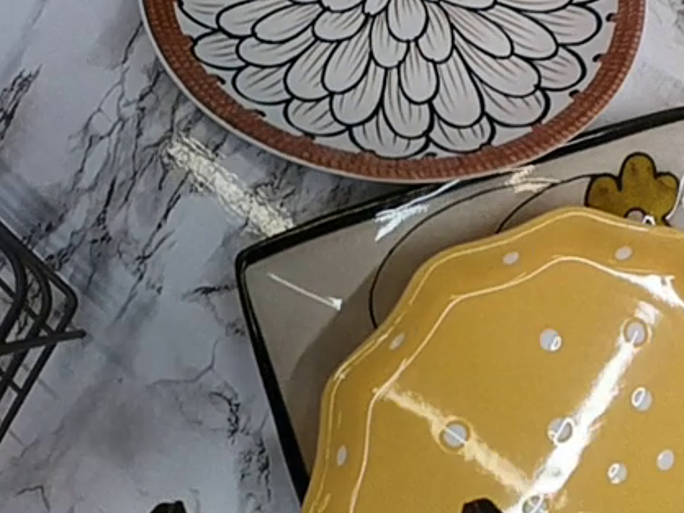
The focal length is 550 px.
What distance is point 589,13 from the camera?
19.7 centimetres

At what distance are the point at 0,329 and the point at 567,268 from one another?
0.183 meters

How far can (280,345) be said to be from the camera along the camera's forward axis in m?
0.190

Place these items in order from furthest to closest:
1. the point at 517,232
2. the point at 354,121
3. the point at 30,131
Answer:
1. the point at 30,131
2. the point at 354,121
3. the point at 517,232

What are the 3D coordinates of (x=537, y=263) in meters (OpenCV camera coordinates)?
(0.068, 0.003, 0.184)

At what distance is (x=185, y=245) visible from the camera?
0.705ft

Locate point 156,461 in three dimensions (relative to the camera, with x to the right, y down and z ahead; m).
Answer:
(-0.075, 0.084, 0.207)

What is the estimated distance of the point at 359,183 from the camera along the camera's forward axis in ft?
0.707

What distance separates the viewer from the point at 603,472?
0.176 meters

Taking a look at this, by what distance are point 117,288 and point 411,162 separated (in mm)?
128

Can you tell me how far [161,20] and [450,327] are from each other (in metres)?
0.154

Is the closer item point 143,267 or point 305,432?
point 305,432

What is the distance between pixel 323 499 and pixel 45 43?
0.768ft

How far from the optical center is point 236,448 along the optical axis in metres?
0.207

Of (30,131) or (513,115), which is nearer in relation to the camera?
(513,115)

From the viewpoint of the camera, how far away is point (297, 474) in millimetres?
183

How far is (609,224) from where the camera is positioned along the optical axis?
176mm

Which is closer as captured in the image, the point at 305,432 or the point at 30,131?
the point at 305,432

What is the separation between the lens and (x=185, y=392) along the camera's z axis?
20.9 centimetres

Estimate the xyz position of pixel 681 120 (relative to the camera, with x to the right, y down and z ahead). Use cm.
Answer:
(14.0, -5.5, 19.3)

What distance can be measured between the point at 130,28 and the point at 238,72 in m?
0.071

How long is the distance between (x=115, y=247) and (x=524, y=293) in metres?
0.161

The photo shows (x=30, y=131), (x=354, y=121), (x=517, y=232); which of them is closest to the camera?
(x=517, y=232)
